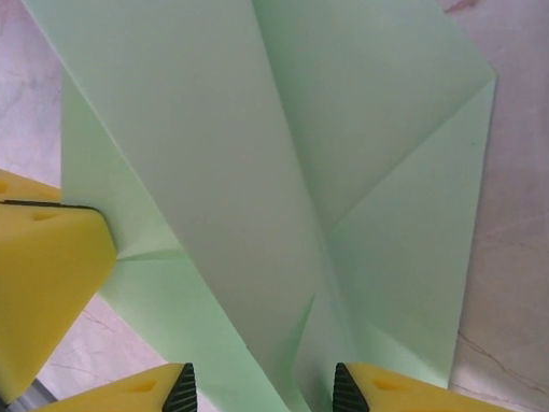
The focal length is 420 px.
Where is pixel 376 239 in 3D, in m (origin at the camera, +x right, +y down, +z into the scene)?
(0.025, 0.008, 0.103)

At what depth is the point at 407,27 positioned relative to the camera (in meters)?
0.088

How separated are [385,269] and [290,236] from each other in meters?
0.026

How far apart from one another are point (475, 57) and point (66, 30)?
0.246ft

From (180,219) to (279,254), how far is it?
2.5cm

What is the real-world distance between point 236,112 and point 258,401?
72mm

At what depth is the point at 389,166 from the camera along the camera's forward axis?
9.7cm

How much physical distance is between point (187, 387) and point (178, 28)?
0.236ft

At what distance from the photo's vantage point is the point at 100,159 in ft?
0.309

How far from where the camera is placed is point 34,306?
0.271ft

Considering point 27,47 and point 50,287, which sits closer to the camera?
point 50,287

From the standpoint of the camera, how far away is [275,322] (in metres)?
0.094

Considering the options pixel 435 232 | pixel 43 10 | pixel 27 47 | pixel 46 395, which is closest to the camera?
pixel 43 10

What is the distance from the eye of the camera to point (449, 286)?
0.095 m

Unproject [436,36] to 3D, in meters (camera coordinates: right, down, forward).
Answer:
(0.032, -0.033, 0.085)

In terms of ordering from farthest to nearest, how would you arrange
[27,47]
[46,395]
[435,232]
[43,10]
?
[46,395] → [27,47] → [435,232] → [43,10]

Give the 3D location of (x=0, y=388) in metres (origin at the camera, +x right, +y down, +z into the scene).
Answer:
(-0.053, 0.036, 0.078)

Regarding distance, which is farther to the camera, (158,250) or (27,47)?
(27,47)

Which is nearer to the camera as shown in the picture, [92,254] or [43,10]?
[43,10]

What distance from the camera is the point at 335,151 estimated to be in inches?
4.12

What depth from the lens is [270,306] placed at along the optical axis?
3.70 inches

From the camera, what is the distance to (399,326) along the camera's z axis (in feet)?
0.345
